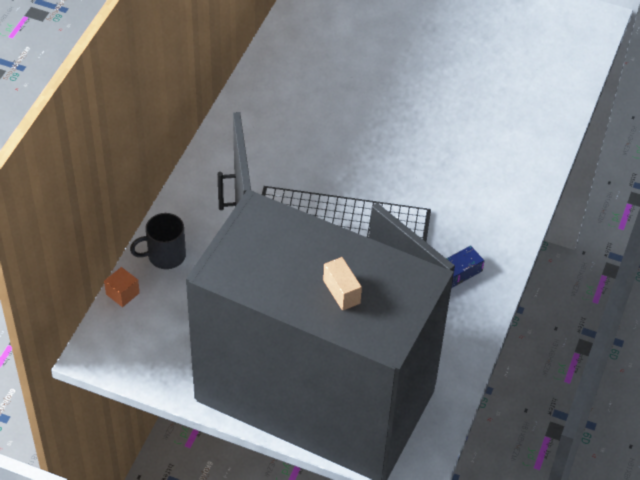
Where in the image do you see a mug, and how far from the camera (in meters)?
(163, 241), 3.134 meters

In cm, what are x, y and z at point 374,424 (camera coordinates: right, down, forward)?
(9.5, 32.3, 265.9)

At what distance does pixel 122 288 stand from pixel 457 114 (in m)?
0.88

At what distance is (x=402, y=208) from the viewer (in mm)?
3189

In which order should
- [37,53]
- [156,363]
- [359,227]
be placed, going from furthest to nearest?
[37,53] → [359,227] → [156,363]

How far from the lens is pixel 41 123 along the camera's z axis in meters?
2.67

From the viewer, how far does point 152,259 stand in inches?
121.52

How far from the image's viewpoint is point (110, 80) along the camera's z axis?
9.549 ft

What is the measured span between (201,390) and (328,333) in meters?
0.42

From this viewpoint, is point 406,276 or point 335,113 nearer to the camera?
point 406,276

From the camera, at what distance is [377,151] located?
3.31m

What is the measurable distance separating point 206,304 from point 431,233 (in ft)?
2.31

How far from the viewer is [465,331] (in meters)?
3.02

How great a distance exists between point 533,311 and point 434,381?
136.4 cm

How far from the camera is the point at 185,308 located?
9.961 feet

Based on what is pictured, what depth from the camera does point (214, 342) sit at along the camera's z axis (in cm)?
270.8

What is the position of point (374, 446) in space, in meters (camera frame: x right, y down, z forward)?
(0.097, 0.369, 2.715)

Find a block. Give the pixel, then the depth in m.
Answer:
[121, 287], 3.005 m

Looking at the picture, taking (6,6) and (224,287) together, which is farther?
(6,6)
